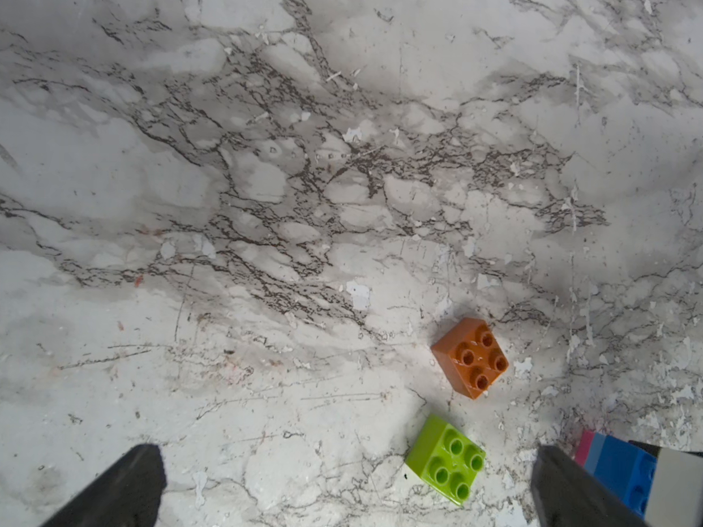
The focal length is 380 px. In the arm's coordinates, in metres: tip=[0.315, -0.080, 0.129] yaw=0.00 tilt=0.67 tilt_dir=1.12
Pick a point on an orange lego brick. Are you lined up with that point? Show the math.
Orange lego brick: at (470, 355)
Going straight down, the gripper lands at: (271, 373)
Gap right in the picture: about 0.109 m
Gap up in the picture: about 0.007 m
Picture right, in the arm's axes = (cos(yaw), sin(yaw)) = (cos(0.00), sin(0.00)) = (1.000, 0.000)
Picture up, in the arm's axes = (-sin(yaw), cos(yaw)) = (0.000, 1.000)
Move = gap right * picture right + gap up * picture up = 0.109 * (1.000, 0.000) + 0.007 * (0.000, 1.000) = (0.109, 0.007) m
Goal = tip + move = (0.315, -0.080) + (0.109, 0.007) = (0.424, -0.073) m
Length of the move = sqrt(0.109^2 + 0.007^2) = 0.109 m
Lined up (within 0.02 m)? 0.109 >= 0.02, so no
